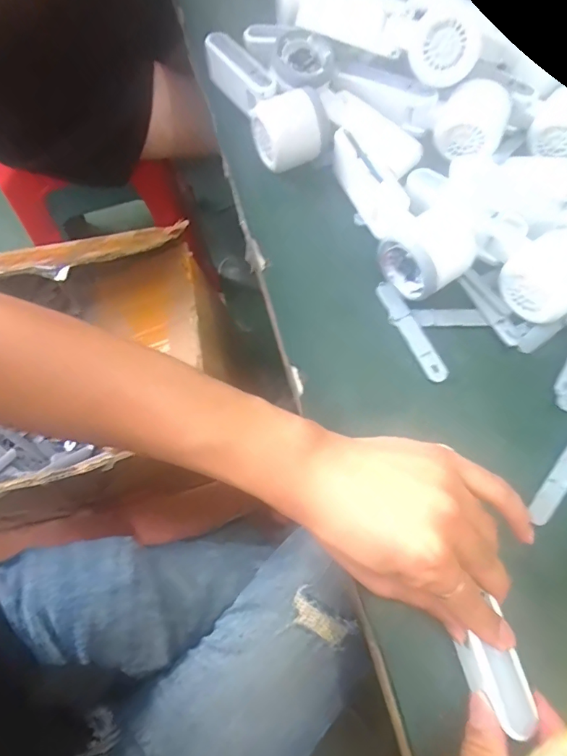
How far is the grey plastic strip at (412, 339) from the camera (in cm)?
38.2
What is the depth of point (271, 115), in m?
0.416
